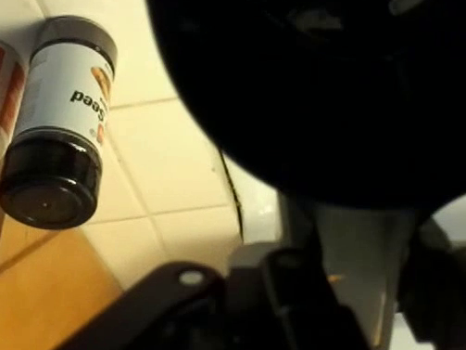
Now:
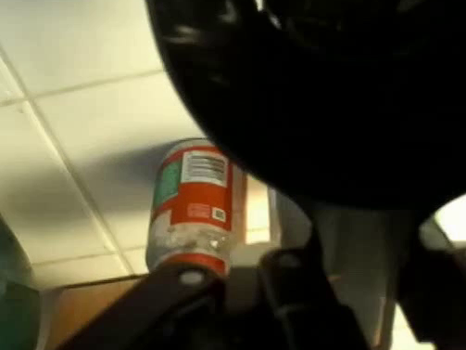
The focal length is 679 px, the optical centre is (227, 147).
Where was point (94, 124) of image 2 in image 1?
out of view
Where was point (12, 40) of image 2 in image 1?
out of view
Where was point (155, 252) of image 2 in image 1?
out of view
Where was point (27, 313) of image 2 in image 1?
out of view
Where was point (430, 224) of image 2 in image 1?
on the gripper
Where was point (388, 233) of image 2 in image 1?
on the gripper
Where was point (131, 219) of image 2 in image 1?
out of view
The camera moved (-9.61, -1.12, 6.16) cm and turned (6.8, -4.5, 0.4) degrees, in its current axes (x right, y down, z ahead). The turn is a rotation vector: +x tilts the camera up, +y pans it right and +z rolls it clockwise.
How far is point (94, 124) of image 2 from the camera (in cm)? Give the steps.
Match in image 1: out of view, so can't triangulate
Estimated depth: about 32.5 cm
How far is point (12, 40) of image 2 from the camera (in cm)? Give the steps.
Match in image 1: out of view, so can't triangulate
Estimated depth: about 29.3 cm
